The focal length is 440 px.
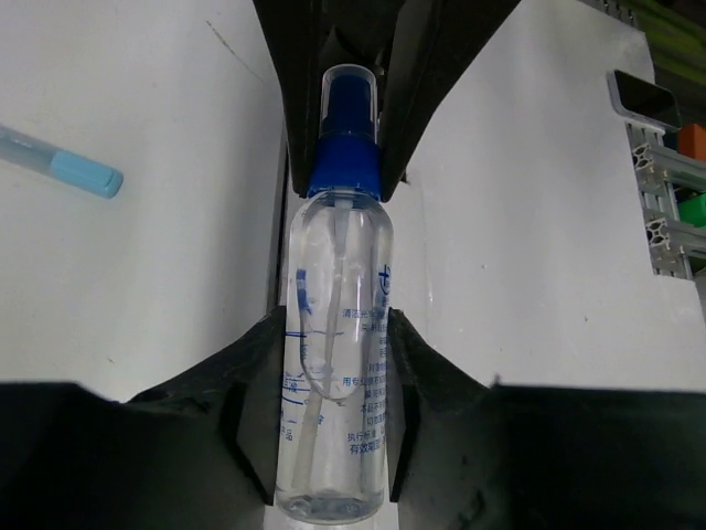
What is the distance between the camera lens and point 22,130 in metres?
0.332

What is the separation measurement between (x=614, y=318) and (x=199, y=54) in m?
0.557

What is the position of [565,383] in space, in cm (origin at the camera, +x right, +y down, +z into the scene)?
(23.4, 12.6, 47.4)

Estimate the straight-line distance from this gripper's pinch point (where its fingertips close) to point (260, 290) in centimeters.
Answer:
23.2

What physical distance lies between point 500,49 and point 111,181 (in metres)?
0.521

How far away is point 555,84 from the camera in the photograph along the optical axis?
2.027ft

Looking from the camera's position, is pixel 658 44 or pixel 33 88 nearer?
pixel 33 88

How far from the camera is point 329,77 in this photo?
0.139m

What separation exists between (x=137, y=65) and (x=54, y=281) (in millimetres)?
204

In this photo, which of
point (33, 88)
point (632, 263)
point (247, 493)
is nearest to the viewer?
point (247, 493)

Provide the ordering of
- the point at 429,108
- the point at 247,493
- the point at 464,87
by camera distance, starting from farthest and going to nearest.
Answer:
the point at 464,87, the point at 429,108, the point at 247,493

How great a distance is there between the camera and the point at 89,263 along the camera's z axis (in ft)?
1.068

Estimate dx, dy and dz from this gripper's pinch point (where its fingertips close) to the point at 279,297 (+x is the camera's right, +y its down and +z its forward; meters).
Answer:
(-0.057, 0.008, 0.225)

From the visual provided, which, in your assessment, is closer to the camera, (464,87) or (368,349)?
(368,349)

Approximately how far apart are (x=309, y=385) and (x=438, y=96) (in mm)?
82

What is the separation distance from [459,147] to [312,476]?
1.513 feet

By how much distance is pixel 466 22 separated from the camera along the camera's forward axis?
0.090m

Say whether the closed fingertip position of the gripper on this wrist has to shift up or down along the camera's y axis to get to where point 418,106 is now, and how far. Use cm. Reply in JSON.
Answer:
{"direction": "up", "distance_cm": 5.8}

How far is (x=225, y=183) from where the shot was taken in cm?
38.4

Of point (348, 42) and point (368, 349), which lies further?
point (348, 42)

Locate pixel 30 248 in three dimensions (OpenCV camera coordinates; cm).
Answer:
(-23.6, -1.5, 31.3)

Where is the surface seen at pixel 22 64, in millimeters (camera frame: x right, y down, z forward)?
(-267, -165, 346)

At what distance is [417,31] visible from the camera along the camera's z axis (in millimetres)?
99

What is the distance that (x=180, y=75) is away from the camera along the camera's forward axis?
1.301 feet

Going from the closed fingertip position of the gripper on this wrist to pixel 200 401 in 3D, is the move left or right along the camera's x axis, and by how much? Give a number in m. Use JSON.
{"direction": "left", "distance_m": 0.018}

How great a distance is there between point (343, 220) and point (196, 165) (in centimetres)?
29.6

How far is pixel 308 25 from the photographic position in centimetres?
9.2
